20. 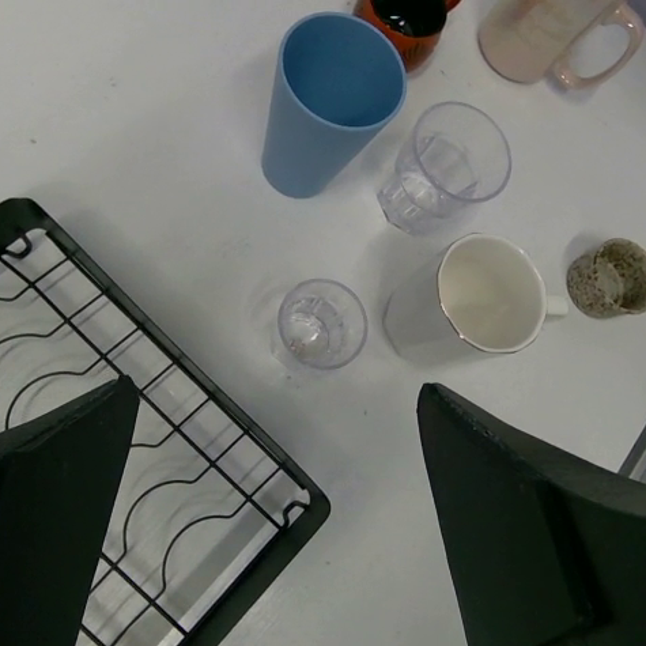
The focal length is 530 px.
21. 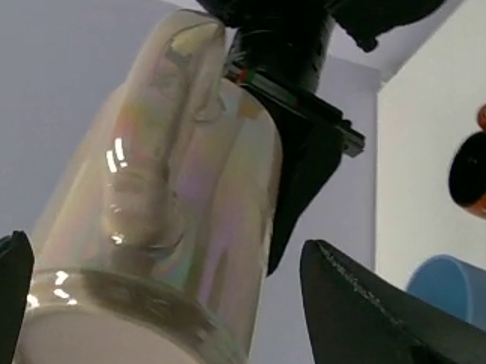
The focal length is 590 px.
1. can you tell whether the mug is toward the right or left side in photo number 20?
Right
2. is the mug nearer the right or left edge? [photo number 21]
Left
